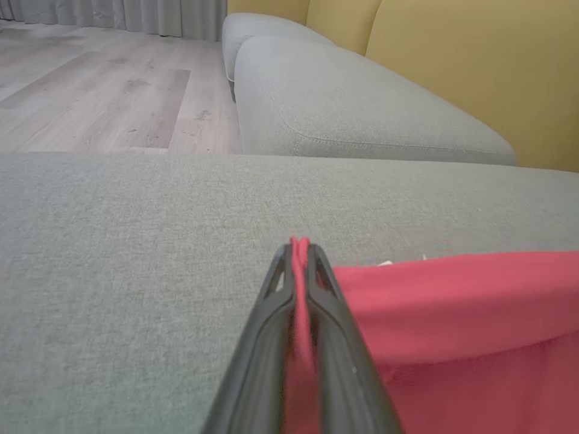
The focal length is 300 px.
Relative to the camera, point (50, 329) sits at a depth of 13.6 cm.
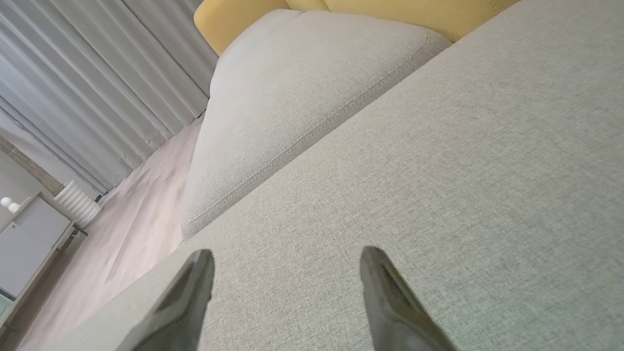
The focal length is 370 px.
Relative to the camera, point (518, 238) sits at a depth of 18.3 cm.
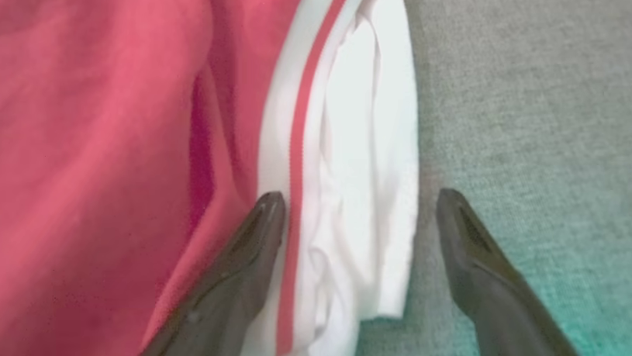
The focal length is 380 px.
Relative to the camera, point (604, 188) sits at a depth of 8.9 cm.
